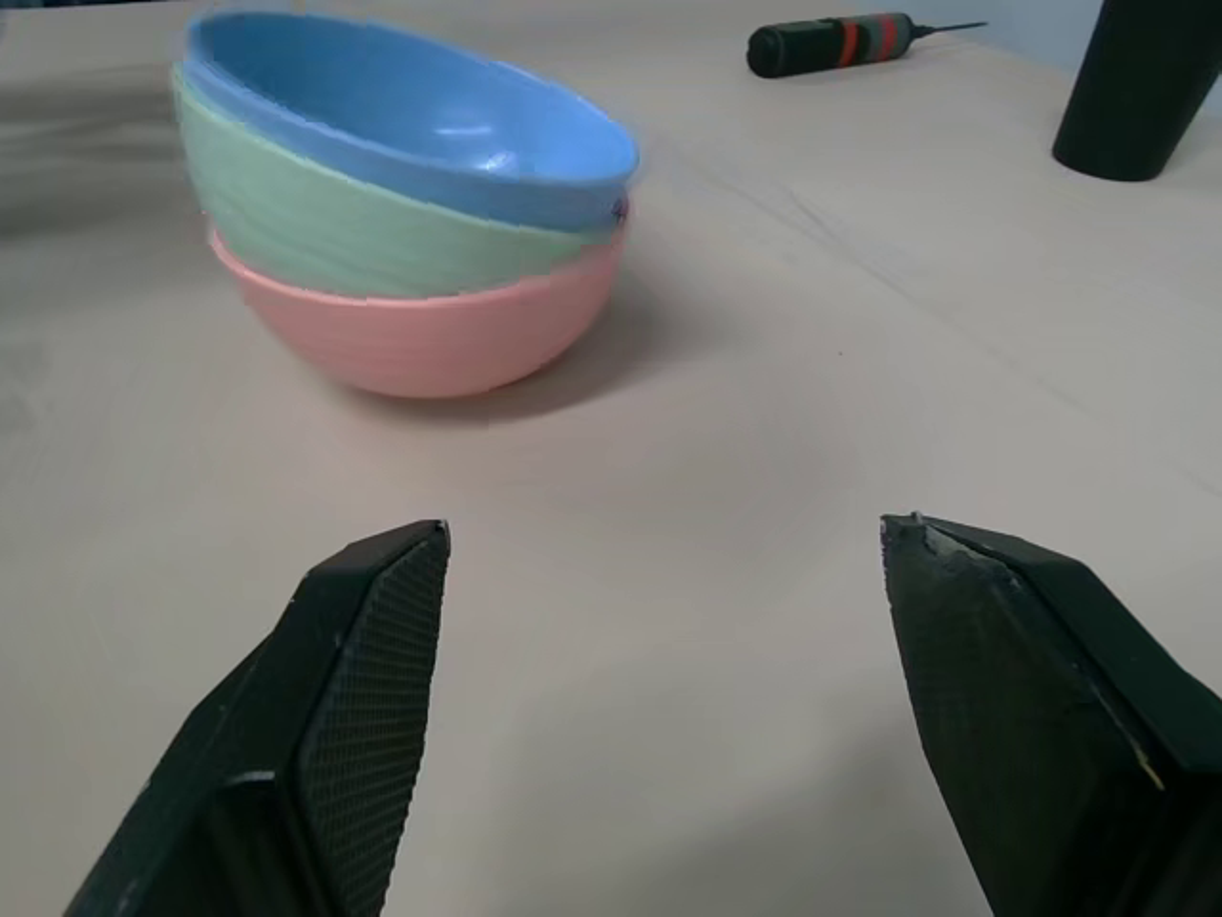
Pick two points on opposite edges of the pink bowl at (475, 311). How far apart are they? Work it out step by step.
Actual size: about 10.2 cm
Edges: (257, 313), (601, 310)
Apparent size = sqrt((601 - 257)^2 + (313 - 310)^2) = 344 px
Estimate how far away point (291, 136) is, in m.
0.178
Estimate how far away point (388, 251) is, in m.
0.189
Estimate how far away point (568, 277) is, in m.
0.213
